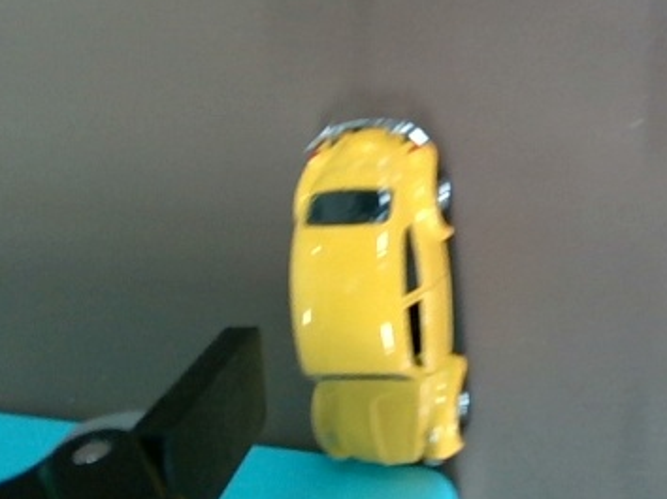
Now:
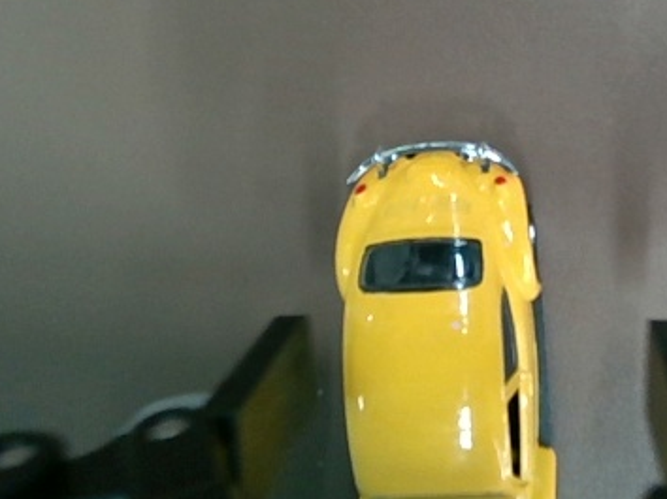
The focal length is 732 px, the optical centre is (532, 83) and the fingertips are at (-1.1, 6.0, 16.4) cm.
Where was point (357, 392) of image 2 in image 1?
[303, 299]
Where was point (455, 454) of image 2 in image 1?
[374, 350]
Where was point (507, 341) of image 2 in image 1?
[410, 264]
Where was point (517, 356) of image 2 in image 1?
[420, 277]
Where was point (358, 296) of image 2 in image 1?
[304, 229]
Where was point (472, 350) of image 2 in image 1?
[382, 269]
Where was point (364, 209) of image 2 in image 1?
[316, 168]
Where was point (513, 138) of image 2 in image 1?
[433, 118]
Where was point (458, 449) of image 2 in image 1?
[374, 342]
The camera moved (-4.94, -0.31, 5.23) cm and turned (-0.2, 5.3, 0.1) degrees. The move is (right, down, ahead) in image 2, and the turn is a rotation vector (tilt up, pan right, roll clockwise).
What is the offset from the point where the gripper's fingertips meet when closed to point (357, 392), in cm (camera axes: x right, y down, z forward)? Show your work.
In image 1: (303, 299)
Lens distortion: small
Without the rotation = (303, 299) rotated by (0.2, -5.3, -0.1) degrees = (227, 304)
Shift in x = 227 - 357 = -130 px
Pixels from centre = 227 - 532 = -305 px
Depth = (focal length · move right - pixels from centre · move ahead) / shift = (732 · (-4.94) - (-305) · 5.23) / (-130) = (-3616.08 - (-1595.15)) / (-130) = -2020.93 / (-130) = 15.5 cm
Right of the camera = (x - centre x) · depth / focal length = (357 - 532) · 15.5 / 732 = -3.7 cm
Down from the camera = (y - centre y) · depth / focal length = (392 - 83) · 15.5 / 732 = 6.5 cm
Offset = (right, down, depth) - fingertips = (-3.7, 6.5, 15.5) - (-1.1, 6.0, 16.4) = (-2.6, 0.5, -0.9) cm
Between the fingers? maybe
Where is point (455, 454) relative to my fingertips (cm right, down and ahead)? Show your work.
In image 1: (374, 350)
Lens distortion: small
Without the rotation = (374, 350) rotated by (0.2, -5.3, -0.1) degrees = (302, 354)
Shift in x = 302 - 455 = -153 px
Pixels from centre = 302 - 532 = -230 px
Depth = (focal length · move right - pixels from centre · move ahead) / shift = (732 · (-4.94) - (-230) · 5.23) / (-153) = (-3616.08 - (-1202.9)) / (-153) = -2413.18 / (-153) = 15.8 cm
Right of the camera = (x - centre x) · depth / focal length = (455 - 532) · 15.8 / 732 = -1.7 cm
Down from the camera = (y - centre y) · depth / focal length = (454 - 83) · 15.8 / 732 = 8.0 cm
Offset = (right, down, depth) - fingertips = (-1.7, 8.0, 15.8) - (-1.1, 6.0, 16.4) = (-0.6, 2.0, -0.6) cm
Between the fingers? no
